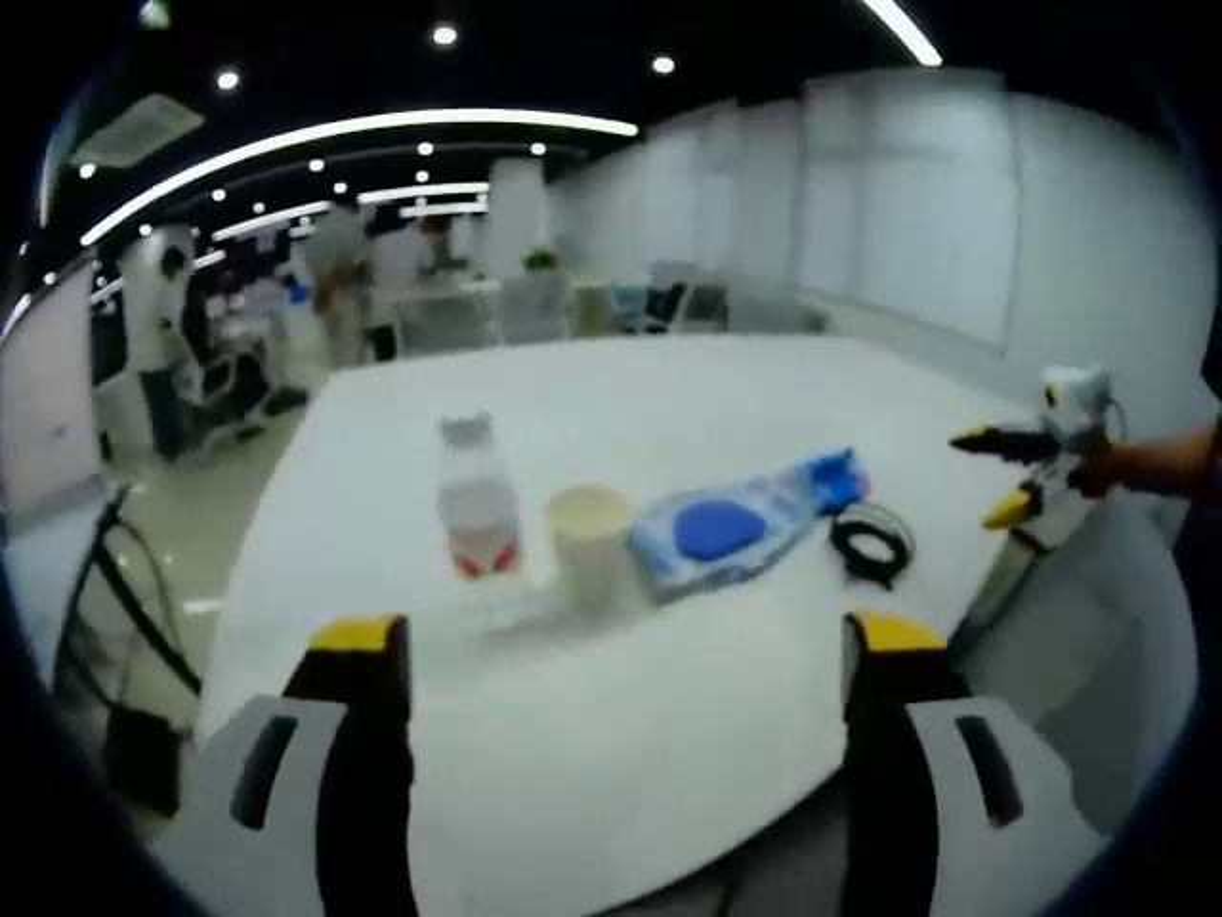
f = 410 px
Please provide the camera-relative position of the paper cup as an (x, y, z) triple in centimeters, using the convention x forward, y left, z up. (31.2, 2.9, -5.0)
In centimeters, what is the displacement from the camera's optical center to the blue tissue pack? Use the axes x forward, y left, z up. (39.5, -7.4, -8.7)
